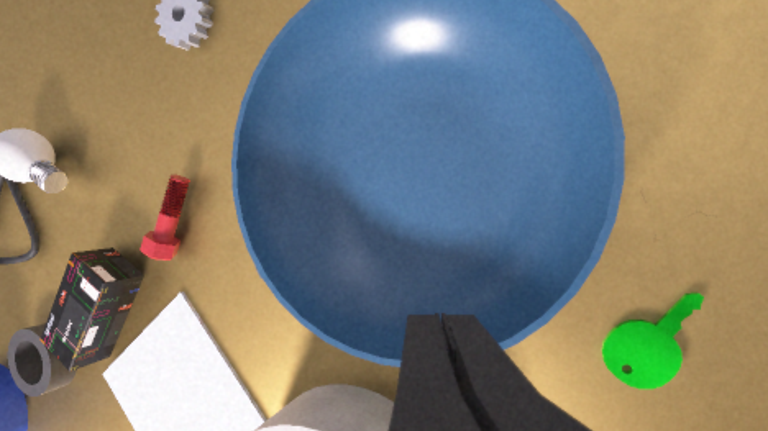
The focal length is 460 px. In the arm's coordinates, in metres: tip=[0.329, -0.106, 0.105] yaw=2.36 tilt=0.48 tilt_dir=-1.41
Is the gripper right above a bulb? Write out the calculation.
Bulb: at (27, 159)
Spot straight below the gripper: (490, 275)
Error right in the image ≈ -0.294 m
Error up in the image ≈ 0.059 m
Image right, in the arm's axes = (cos(yaw), sin(yaw)) = (cos(2.36), sin(2.36)) = (-0.710, 0.704)
Image up, in the arm's axes = (-sin(yaw), cos(yaw)) = (-0.704, -0.710)
Move = error right × image right + error up × image up = -0.294 × (-0.710, 0.704) + 0.059 × (-0.704, -0.710) = (0.167, -0.249) m
Target = tip + move = (0.329, -0.106) + (0.167, -0.249) = (0.496, -0.355) m
Length of the move = √(0.167² + (-0.249)²) = 0.300 m
Lined up (within 0.02 m)? 0.300 ≥ 0.02, so no
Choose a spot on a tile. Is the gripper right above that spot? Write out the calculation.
Tile: at (182, 395)
Spot straight below the gripper: (490, 275)
Error right in the image ≈ -0.190 m
Error up in the image ≈ -0.091 m
Image right, in the arm's axes = (cos(yaw), sin(yaw)) = (cos(2.36), sin(2.36)) = (-0.710, 0.704)
Image up, in the arm's axes = (-sin(yaw), cos(yaw)) = (-0.704, -0.710)
Move = error right × image right + error up × image up = -0.190 × (-0.710, 0.704) + (-0.091) × (-0.704, -0.710) = (0.199, -0.069) m
Target = tip + move = (0.329, -0.106) + (0.199, -0.069) = (0.528, -0.175) m
Length of the move = √(0.199² + (-0.069)²) = 0.211 m
Lined up (within 0.02 m)? 0.211 ≥ 0.02, so no
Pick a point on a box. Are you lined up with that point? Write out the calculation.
Box: at (91, 307)
Spot straight below the gripper: (490, 275)
Error right in the image ≈ -0.234 m
Error up in the image ≈ -0.032 m
Image right, in the arm's axes = (cos(yaw), sin(yaw)) = (cos(2.36), sin(2.36)) = (-0.710, 0.704)
Image up, in the arm's axes = (-sin(yaw), cos(yaw)) = (-0.704, -0.710)
Move = error right × image right + error up × image up = -0.234 × (-0.710, 0.704) + (-0.032) × (-0.704, -0.710) = (0.189, -0.142) m
Target = tip + move = (0.329, -0.106) + (0.189, -0.142) = (0.518, -0.248) m
Length of the move = √(0.189² + (-0.142)²) = 0.236 m
Lined up (within 0.02 m)? 0.236 ≥ 0.02, so no
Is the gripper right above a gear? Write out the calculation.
Gear: at (184, 15)
Spot straight below the gripper: (490, 275)
Error right in the image ≈ -0.173 m
Error up in the image ≈ 0.139 m
Image right, in the arm's axes = (cos(yaw), sin(yaw)) = (cos(2.36), sin(2.36)) = (-0.710, 0.704)
Image up, in the arm's axes = (-sin(yaw), cos(yaw)) = (-0.704, -0.710)
Move = error right × image right + error up × image up = -0.173 × (-0.710, 0.704) + 0.139 × (-0.704, -0.710) = (0.025, -0.220) m
Target = tip + move = (0.329, -0.106) + (0.025, -0.220) = (0.354, -0.326) m
Length of the move = √(0.025² + (-0.220)²) = 0.221 m
Lined up (within 0.02 m)? 0.221 ≥ 0.02, so no
